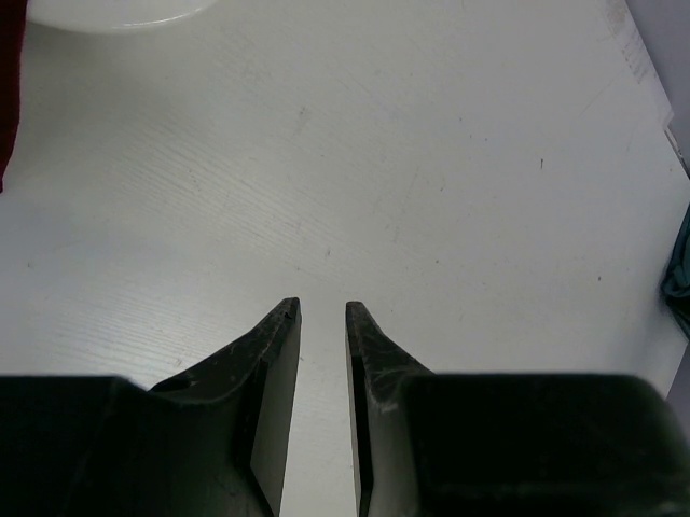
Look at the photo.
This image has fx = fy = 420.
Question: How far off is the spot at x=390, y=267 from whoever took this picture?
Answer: The camera is 34.6 cm from the spot at x=390, y=267.

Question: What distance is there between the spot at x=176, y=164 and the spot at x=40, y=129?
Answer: It comes to 6.6 cm.

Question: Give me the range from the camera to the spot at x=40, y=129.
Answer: Its depth is about 20.9 cm.

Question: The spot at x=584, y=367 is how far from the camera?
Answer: It's 55.9 cm away.

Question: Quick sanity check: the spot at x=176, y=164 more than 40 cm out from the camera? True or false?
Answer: false

